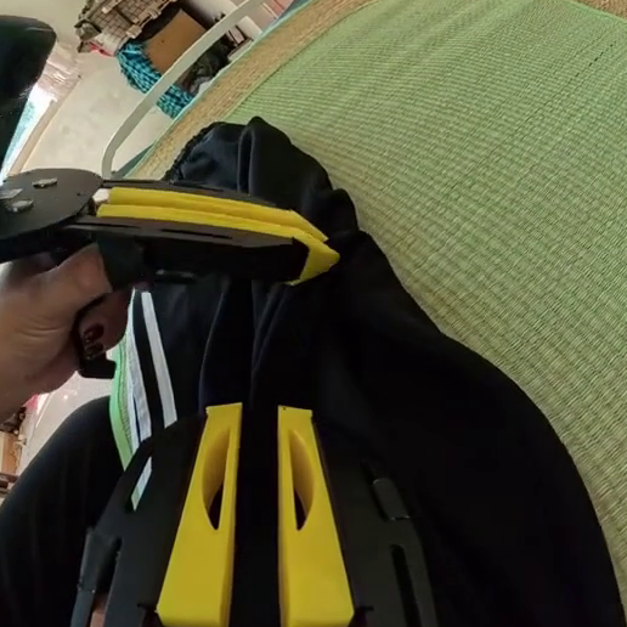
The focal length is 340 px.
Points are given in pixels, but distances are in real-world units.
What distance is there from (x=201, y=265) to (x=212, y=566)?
10.6cm

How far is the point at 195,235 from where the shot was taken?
125mm

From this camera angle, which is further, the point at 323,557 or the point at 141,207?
the point at 141,207

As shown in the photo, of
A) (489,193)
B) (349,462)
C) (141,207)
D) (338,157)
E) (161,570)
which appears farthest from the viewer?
(338,157)

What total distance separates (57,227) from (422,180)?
22.1 centimetres

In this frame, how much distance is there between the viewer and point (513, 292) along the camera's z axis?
0.17m

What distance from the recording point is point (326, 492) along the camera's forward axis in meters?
0.08

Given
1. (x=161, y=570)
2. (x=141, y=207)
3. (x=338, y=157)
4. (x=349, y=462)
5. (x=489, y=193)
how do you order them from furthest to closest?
1. (x=338, y=157)
2. (x=489, y=193)
3. (x=141, y=207)
4. (x=349, y=462)
5. (x=161, y=570)

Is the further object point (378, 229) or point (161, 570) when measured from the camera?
point (378, 229)

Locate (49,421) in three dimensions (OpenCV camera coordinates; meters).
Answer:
(-2.054, 0.714, 2.053)

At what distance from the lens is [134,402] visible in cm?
24.9

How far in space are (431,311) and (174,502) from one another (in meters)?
0.17

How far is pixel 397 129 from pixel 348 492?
0.29 meters

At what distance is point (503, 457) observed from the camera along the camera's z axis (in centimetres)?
12.1

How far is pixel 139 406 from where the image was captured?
23.9 cm

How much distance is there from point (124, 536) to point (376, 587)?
0.06m

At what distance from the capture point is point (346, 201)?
0.25 m

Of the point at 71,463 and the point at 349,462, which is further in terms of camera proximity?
the point at 71,463

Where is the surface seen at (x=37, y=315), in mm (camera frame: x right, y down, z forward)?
(-114, -7, 116)

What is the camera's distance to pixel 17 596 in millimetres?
152

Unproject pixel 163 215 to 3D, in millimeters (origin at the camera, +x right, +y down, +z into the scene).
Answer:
(-57, -41, 129)

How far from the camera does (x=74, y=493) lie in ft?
0.73

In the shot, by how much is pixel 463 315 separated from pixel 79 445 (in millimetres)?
326
